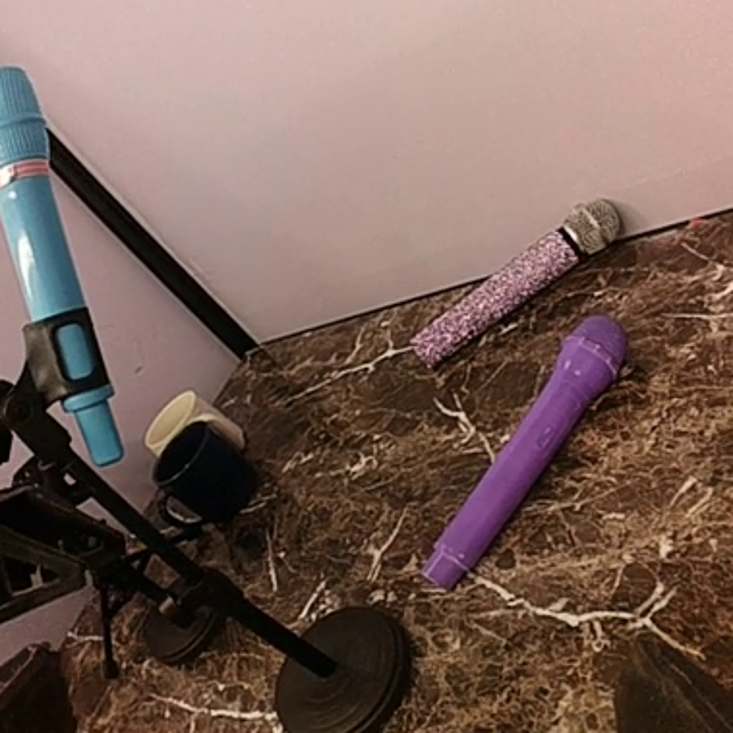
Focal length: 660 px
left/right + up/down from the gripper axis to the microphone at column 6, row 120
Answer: 17.9 centimetres to the left, 6.8 centimetres up
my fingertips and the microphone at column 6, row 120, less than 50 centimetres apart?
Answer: yes
